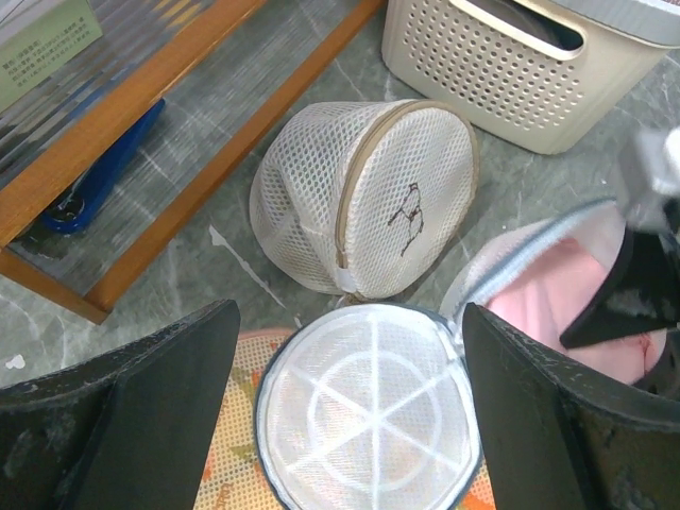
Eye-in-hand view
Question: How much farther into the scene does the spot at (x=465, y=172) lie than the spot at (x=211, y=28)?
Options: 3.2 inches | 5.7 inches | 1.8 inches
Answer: 3.2 inches

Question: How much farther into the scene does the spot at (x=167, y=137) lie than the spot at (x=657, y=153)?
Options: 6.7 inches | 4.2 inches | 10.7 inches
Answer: 10.7 inches

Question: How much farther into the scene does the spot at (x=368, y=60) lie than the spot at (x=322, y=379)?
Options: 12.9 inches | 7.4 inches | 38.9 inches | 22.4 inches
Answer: 7.4 inches

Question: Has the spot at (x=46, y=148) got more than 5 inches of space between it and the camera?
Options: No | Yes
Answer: Yes

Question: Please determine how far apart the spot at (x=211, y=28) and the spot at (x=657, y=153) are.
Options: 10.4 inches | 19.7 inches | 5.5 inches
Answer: 10.4 inches

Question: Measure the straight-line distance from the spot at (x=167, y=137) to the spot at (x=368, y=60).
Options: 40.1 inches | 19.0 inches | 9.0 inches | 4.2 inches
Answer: 9.0 inches

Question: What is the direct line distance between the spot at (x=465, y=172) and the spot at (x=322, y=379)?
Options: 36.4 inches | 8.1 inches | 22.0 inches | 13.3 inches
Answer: 8.1 inches

